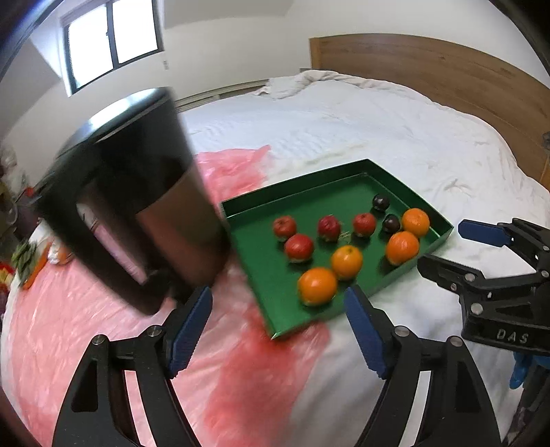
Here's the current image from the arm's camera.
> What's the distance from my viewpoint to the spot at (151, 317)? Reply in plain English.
From the viewpoint of this photo, the spot at (151, 317) is 21.6 centimetres away.
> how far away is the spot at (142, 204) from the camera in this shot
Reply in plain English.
Relative to the camera, the spot at (142, 204) sits at a depth of 14.5 centimetres.
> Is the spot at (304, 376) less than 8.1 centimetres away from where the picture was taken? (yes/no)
no
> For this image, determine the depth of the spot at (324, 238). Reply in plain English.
The range from the camera to the spot at (324, 238) is 27.3 centimetres.
